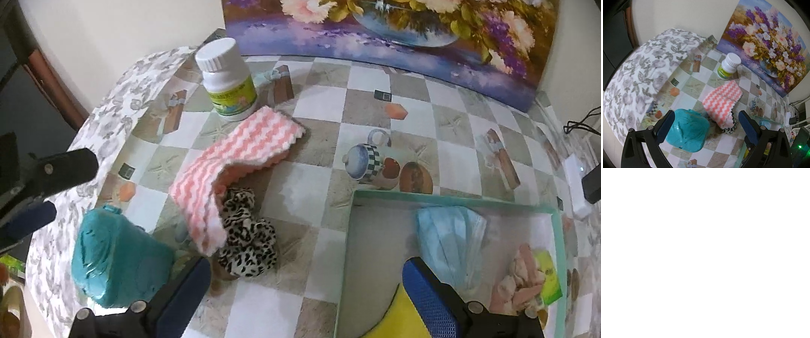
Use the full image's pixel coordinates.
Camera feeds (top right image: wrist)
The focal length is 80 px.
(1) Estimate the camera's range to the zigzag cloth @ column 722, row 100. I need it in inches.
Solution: 8.9 inches.
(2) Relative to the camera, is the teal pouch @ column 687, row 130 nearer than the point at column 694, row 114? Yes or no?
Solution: Yes.
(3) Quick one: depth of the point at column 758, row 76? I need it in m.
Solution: 0.382 metres.
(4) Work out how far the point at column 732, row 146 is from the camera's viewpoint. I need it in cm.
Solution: 20.9 centimetres.
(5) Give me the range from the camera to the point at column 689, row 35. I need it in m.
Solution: 0.399 metres.
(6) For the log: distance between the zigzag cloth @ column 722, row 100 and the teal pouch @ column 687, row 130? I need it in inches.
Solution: 5.2 inches.
